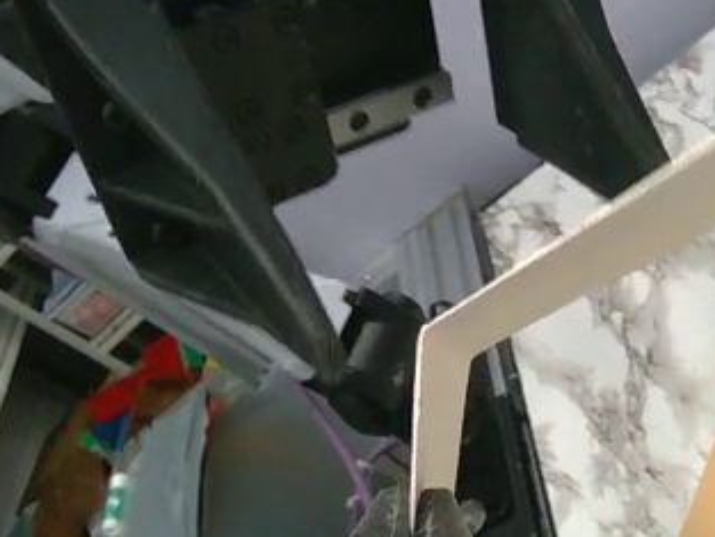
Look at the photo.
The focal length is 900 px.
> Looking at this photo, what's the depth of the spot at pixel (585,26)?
202 millimetres.
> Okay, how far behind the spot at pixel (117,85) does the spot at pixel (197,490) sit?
729 millimetres.
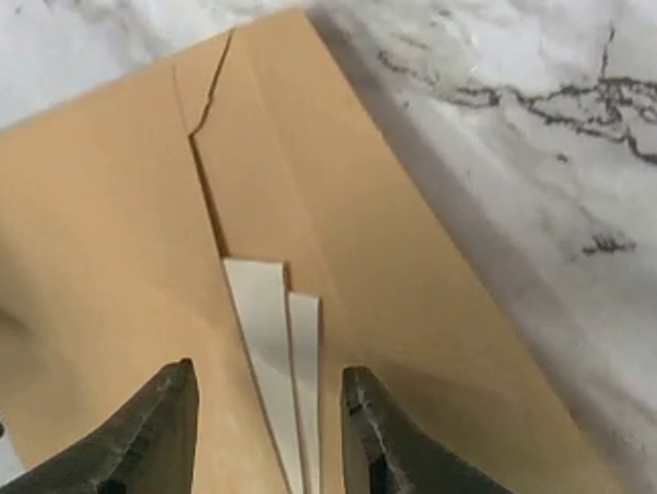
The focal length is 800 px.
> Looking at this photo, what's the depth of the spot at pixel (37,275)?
185 millimetres.
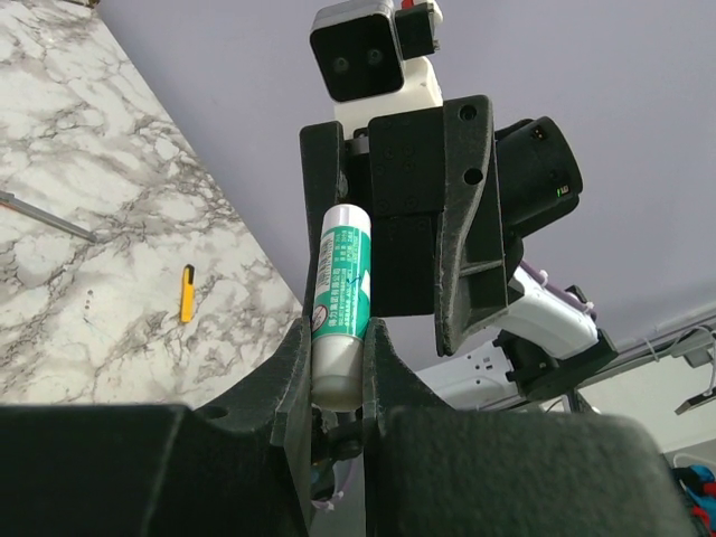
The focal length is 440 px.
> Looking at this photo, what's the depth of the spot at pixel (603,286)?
767 millimetres.
